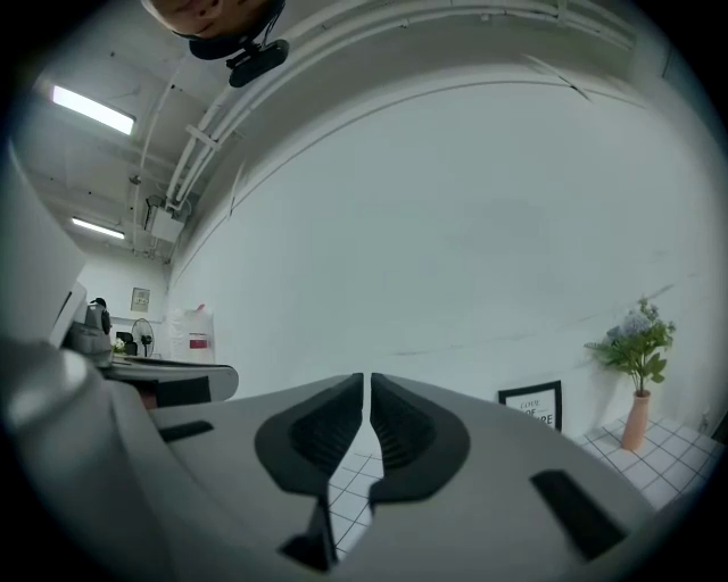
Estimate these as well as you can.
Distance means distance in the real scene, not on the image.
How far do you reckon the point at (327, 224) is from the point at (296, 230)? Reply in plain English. The actual distance between the point at (327, 224) and the point at (296, 230) is close to 184 millimeters.
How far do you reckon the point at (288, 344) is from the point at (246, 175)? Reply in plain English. The actual distance between the point at (288, 344) and the point at (246, 175) is close to 1906 millimeters.
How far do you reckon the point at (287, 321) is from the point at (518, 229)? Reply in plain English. The actual distance between the point at (287, 321) and the point at (518, 229) is close to 841 millimeters.
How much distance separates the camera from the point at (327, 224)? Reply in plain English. The range from the camera to the point at (327, 224) is 650 millimeters.
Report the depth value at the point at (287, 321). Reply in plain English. Along the camera's viewing axis, the point at (287, 321) is 655 millimeters out.
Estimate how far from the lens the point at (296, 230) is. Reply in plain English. From the viewpoint of this photo, the point at (296, 230) is 732 millimeters away.
